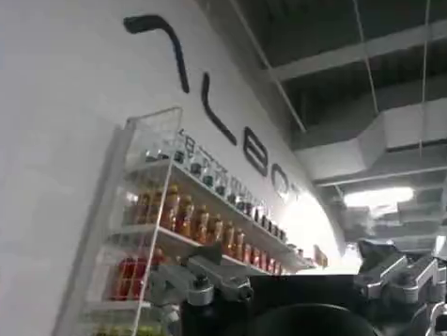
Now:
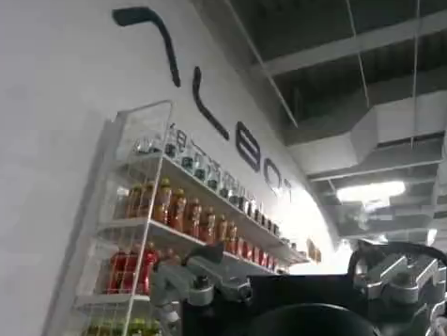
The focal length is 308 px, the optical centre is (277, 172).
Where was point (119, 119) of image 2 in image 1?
[129, 126]
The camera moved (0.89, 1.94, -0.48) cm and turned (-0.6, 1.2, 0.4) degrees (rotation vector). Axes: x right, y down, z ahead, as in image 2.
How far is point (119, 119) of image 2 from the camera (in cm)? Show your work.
Match in image 1: (129, 126)
Lens distortion: small
Without the rotation = (129, 126) rotated by (0.6, -1.2, -0.4) degrees = (120, 123)
Shift in y = 123 − 119 = 4 px, too small to triangulate
Depth by eye ≈ 139.1 cm
